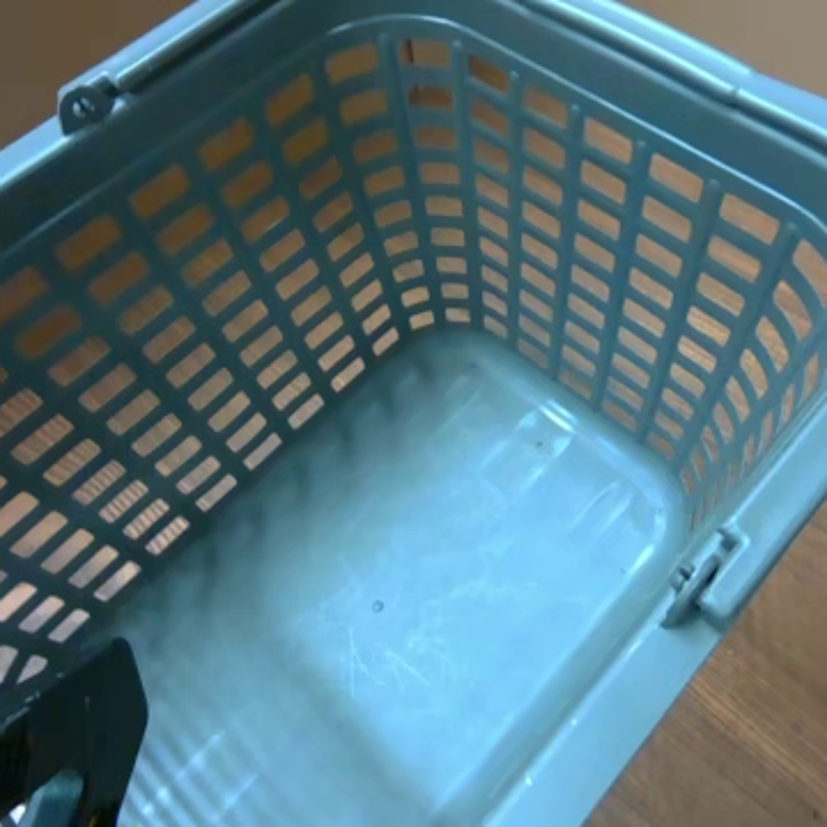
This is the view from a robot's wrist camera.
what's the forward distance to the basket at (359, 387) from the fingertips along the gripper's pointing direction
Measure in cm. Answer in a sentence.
To be level with the basket at (359, 387), the gripper must still advance 38.3cm.
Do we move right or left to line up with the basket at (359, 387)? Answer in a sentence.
Aligning the TCP with the basket at (359, 387) requires a shift to the left.
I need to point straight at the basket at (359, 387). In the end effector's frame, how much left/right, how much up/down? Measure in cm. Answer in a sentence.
The in-plane displacement from the gripper axis to the basket at (359, 387) amounts to 10.7cm to the left and 12.9cm down.
